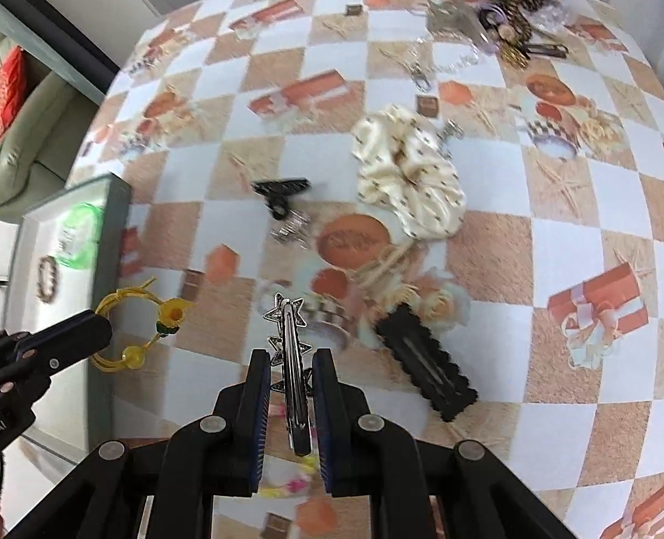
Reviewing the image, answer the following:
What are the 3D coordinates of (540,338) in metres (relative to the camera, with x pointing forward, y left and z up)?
(0.189, -0.143, -0.045)

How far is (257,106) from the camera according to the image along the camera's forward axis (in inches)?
11.39

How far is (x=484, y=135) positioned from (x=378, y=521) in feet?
0.875

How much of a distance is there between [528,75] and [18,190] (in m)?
1.307

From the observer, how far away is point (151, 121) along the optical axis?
1.066ft

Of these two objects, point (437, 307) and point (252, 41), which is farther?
point (252, 41)

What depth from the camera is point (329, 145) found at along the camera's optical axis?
26.0cm

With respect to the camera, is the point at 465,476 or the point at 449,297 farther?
the point at 449,297

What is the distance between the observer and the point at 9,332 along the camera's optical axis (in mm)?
272

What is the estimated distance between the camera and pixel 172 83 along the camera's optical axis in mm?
336

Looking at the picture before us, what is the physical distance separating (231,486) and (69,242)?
38.0 cm

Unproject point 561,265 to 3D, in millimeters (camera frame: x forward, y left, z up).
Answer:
(198, -166, 4)

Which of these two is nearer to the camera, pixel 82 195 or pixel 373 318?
pixel 373 318

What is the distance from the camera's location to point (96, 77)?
0.729 metres

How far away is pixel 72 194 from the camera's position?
0.293 m

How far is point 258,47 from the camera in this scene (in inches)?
12.44

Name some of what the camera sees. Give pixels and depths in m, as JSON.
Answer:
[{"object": "checkered orange-and-white printed cloth", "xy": [568, 254], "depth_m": 0.198}]

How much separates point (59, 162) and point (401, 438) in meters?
1.202
